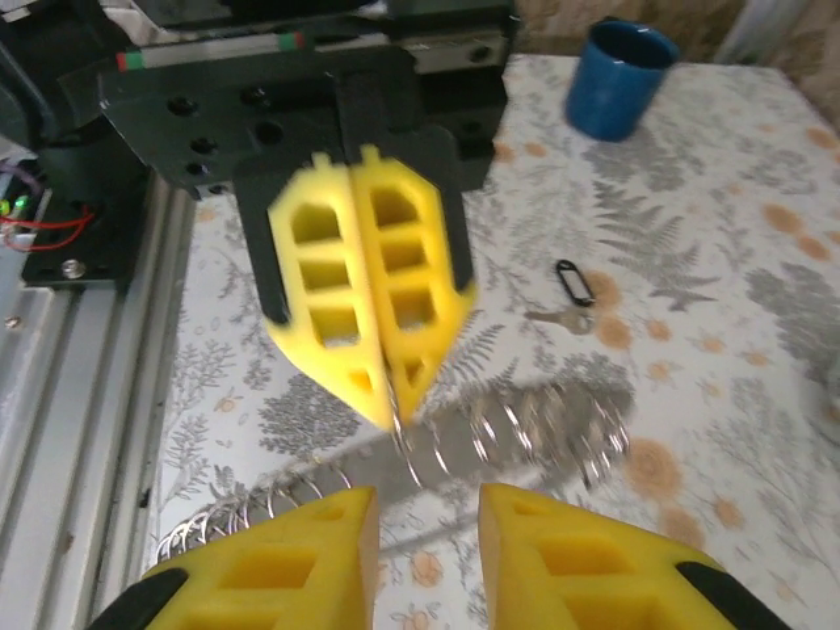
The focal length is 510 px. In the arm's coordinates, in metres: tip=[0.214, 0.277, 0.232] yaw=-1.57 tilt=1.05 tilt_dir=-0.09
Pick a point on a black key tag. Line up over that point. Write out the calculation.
Black key tag: at (572, 281)
Going straight down, the gripper lands at: (368, 612)
Error right in the picture ~ 0.154 m
Error up in the picture ~ 0.234 m
Picture right, in the arm's axes = (cos(yaw), sin(yaw)) = (cos(-1.57), sin(-1.57)) = (0.001, -1.000)
Picture up, in the arm's axes = (-sin(yaw), cos(yaw)) = (1.000, 0.001)
Move = error right * picture right + error up * picture up = 0.154 * (0.001, -1.000) + 0.234 * (1.000, 0.001) = (0.234, -0.154) m
Goal = tip + move = (0.214, 0.277) + (0.234, -0.154) = (0.448, 0.123) m
Distance to move = sqrt(0.234**2 + (-0.154)**2) = 0.280 m
Lined up to begin with (within 0.02 m)? 0.280 >= 0.02, so no
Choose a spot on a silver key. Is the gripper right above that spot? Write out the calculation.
Silver key: at (575, 320)
Going straight down, the gripper lands at: (368, 612)
Error right in the picture ~ 0.151 m
Error up in the picture ~ 0.198 m
Picture right, in the arm's axes = (cos(yaw), sin(yaw)) = (cos(-1.57), sin(-1.57)) = (0.001, -1.000)
Picture up, in the arm's axes = (-sin(yaw), cos(yaw)) = (1.000, 0.001)
Move = error right * picture right + error up * picture up = 0.151 * (0.001, -1.000) + 0.198 * (1.000, 0.001) = (0.198, -0.151) m
Goal = tip + move = (0.214, 0.277) + (0.198, -0.151) = (0.412, 0.126) m
Distance to move = sqrt(0.198**2 + (-0.151)**2) = 0.249 m
Lined up (within 0.02 m)? 0.249 >= 0.02, so no
